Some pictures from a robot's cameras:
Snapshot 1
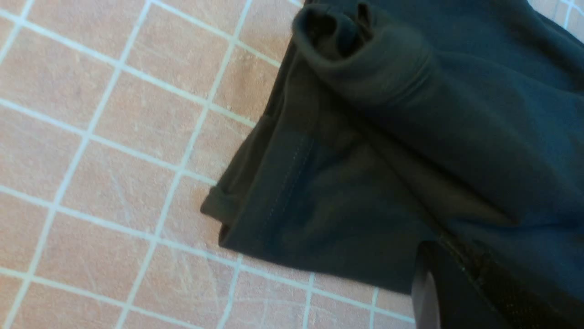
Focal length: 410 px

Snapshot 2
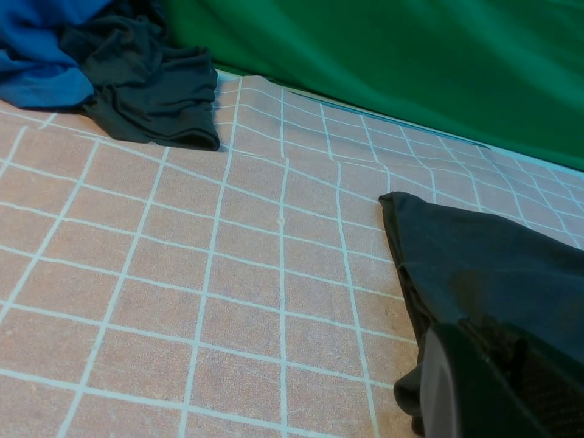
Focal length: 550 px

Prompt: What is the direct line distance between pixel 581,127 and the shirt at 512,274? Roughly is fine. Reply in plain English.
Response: About 37 cm.

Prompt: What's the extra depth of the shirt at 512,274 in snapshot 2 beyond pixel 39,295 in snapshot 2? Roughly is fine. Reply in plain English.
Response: Close to 11 cm.

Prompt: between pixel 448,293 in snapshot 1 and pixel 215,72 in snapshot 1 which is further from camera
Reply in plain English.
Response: I'd go with pixel 215,72 in snapshot 1.

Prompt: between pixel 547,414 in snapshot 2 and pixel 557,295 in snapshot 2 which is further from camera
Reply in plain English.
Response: Pixel 557,295 in snapshot 2 is further.

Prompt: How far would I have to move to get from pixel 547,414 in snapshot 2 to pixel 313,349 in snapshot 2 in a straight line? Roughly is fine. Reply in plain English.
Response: Best guess: 22 cm.

